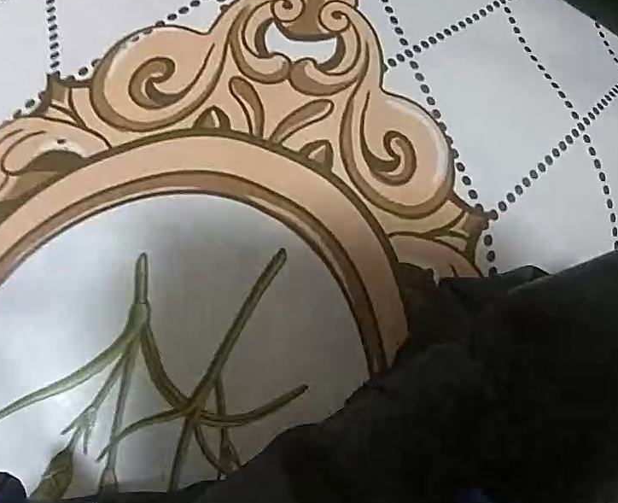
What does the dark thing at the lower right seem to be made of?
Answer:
It looks like it is made of soft black fabric, though it is too dark to be certain.
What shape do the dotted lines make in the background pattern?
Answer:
The dotted lines cross to make diamond shapes.
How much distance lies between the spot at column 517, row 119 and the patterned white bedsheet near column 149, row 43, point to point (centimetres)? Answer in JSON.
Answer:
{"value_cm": 11.2}
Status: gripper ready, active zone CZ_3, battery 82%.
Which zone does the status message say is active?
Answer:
The active zone is CZ_3.
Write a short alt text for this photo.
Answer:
A white printed surface with an ornate peach and brown frame design around green stems, partly hidden by something dark at the lower right.
